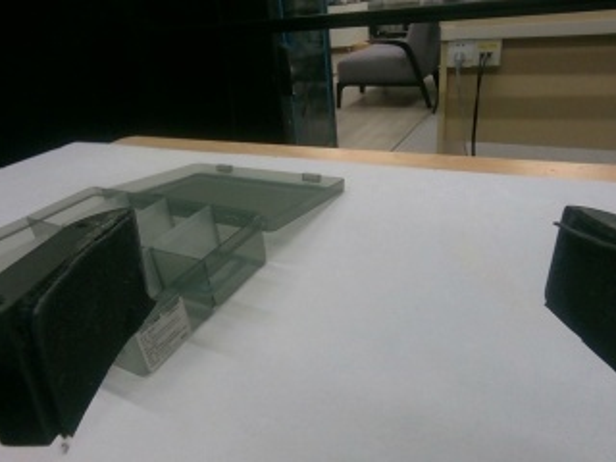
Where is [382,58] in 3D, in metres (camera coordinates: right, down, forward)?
(0.576, -1.337, 3.224)

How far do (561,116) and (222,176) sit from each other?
1.331 meters

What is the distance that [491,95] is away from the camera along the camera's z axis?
1.452 meters

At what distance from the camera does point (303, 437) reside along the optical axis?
191 mm

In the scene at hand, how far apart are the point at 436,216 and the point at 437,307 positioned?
11.9 centimetres

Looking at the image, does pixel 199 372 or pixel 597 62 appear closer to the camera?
pixel 199 372

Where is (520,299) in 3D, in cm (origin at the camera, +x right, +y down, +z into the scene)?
(12.8, 4.1, 24.9)

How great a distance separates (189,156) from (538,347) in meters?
0.496

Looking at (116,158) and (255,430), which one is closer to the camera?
(255,430)

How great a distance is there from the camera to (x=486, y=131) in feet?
4.981

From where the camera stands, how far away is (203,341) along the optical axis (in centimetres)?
25.6

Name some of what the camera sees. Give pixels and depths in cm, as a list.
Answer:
- box (187,231): 31.0 cm

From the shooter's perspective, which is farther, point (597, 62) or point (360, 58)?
point (360, 58)

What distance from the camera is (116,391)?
22.8cm

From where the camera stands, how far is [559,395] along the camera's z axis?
19.0cm

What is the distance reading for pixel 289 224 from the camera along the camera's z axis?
377mm

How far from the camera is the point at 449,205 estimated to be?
369 millimetres

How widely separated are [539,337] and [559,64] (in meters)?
1.411
